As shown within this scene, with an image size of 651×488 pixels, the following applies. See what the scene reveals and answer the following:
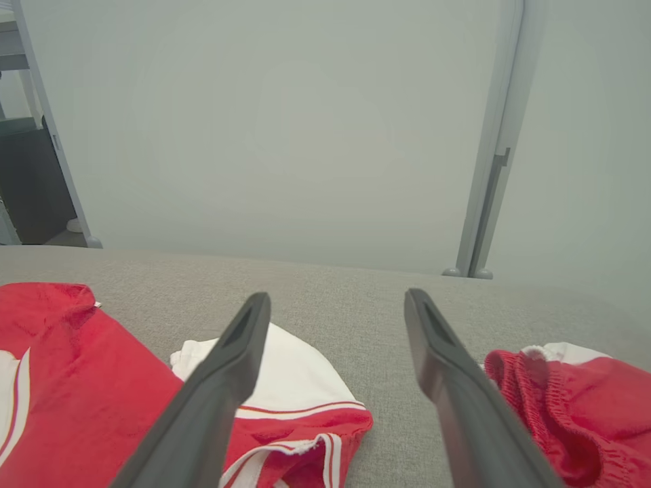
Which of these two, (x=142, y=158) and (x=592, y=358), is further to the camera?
(x=142, y=158)

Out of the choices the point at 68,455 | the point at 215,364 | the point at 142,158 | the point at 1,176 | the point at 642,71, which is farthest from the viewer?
the point at 1,176

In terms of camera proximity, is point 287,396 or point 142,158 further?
point 142,158

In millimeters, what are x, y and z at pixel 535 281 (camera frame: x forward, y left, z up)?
(734, -471, -85)

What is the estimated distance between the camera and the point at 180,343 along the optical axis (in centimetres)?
31.0

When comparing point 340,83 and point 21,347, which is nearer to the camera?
point 21,347

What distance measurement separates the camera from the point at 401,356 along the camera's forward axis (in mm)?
295

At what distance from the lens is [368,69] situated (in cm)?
64.7

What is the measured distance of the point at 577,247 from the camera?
690mm

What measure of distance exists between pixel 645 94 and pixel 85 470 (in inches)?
35.12

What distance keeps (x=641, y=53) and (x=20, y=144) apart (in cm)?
198.6

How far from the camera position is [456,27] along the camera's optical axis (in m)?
0.59

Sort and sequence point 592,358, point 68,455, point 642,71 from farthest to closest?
point 642,71, point 592,358, point 68,455

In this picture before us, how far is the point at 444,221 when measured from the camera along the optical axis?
0.73m

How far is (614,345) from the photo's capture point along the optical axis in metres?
0.33

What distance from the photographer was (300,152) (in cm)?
73.0

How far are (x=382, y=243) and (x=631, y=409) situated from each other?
58.6 cm

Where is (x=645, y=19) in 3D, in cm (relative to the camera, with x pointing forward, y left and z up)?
(53.0, -51.7, 36.6)

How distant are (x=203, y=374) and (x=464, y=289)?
0.41 meters

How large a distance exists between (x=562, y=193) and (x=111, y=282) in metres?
0.79

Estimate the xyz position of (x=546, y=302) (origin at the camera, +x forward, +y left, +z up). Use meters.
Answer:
(0.403, -0.275, -0.073)

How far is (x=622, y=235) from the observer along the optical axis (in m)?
0.66

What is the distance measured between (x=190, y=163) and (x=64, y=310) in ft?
1.80
